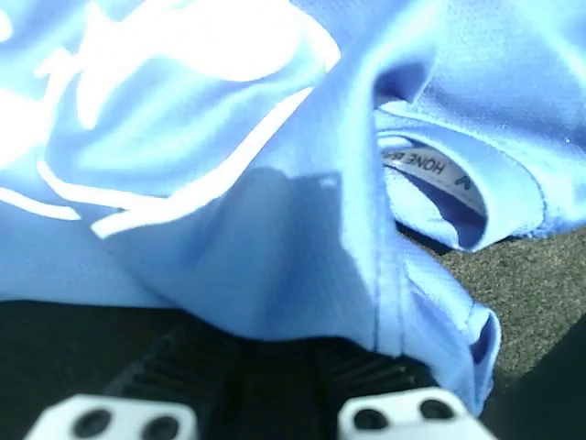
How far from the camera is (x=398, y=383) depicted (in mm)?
87

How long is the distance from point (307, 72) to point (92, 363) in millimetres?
111

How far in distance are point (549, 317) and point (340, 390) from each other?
0.296 feet

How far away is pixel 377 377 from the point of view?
89 millimetres

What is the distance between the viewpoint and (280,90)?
0.360 feet

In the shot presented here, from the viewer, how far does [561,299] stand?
135 millimetres

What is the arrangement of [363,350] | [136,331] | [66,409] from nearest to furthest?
[66,409] → [363,350] → [136,331]

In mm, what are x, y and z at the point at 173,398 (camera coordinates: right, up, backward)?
(-25, -35, -81)

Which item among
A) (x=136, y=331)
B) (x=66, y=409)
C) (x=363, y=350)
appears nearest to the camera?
(x=66, y=409)

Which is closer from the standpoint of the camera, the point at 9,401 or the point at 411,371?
the point at 411,371

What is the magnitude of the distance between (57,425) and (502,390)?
13.5 cm

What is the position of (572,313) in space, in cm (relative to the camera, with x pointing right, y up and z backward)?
(8.9, -3.1, -13.7)

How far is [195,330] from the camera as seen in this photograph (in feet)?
0.341

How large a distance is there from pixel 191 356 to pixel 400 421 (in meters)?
0.047

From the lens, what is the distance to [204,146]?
0.113 meters

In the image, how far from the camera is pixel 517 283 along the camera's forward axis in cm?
13.3

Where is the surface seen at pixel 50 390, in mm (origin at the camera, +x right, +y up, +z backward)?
(-81, -55, -133)

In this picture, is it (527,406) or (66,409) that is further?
(527,406)

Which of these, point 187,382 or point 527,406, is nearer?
point 187,382

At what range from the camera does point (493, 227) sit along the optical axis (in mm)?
111

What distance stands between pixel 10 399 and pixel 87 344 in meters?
0.034

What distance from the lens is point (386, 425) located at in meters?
0.075
